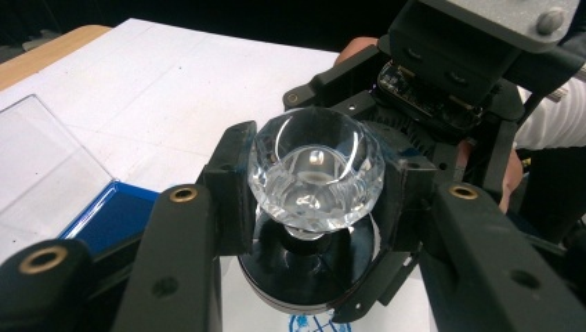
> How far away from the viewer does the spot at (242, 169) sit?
8.2cm or so.
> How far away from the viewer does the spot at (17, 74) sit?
40.5cm or so.
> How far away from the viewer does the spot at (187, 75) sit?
41.0cm or so.
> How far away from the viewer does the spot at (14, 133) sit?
19.6cm or so.
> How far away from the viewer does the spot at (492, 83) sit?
9.8cm or so.
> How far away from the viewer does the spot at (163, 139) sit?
31.8cm or so.
